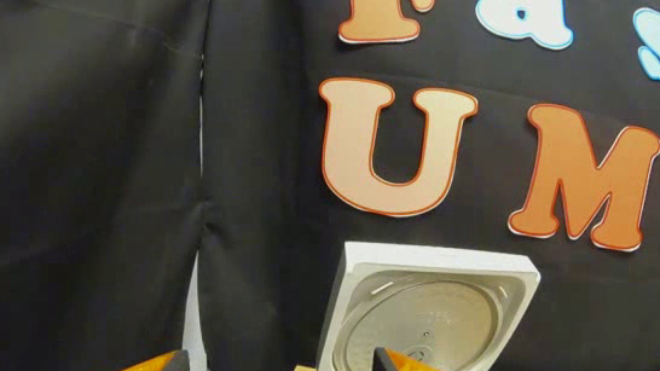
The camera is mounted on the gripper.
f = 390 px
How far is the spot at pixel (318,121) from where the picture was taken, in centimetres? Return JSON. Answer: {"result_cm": 84.8}
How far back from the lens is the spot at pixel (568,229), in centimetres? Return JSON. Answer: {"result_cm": 71.6}
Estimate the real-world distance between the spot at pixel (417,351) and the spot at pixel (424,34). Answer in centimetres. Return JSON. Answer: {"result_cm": 69.0}
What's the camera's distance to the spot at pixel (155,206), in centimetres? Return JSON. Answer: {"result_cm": 72.1}
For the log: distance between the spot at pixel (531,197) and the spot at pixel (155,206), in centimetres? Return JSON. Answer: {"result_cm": 77.5}
